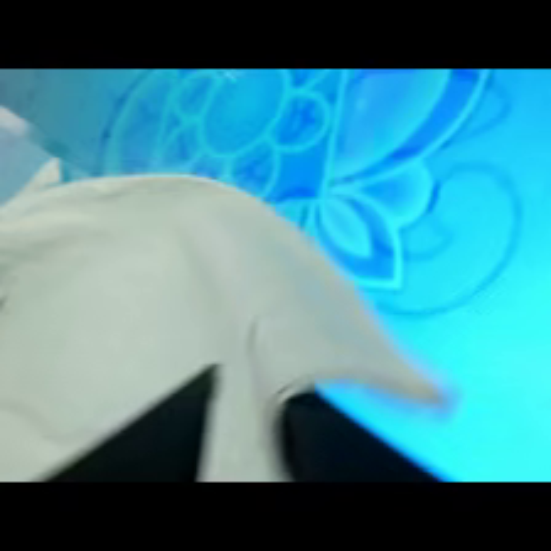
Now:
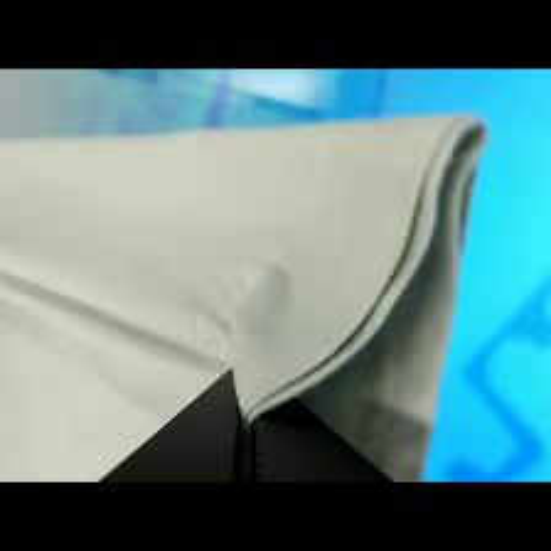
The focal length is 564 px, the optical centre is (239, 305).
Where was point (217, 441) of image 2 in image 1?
on the gripper
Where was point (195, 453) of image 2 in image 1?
on the gripper
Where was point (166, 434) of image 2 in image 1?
on the gripper
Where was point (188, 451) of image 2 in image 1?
on the gripper
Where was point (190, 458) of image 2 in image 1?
on the gripper
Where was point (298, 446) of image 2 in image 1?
on the gripper
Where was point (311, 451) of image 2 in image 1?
on the gripper
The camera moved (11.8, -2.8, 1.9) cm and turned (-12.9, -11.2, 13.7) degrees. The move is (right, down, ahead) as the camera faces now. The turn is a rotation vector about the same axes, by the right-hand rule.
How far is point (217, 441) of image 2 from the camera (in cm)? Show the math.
Same point in image 1: it moves with the camera, so can't triangulate
Depth ≈ 11.4 cm
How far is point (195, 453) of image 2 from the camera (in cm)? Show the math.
Same point in image 1: it moves with the camera, so can't triangulate
Depth ≈ 10.8 cm
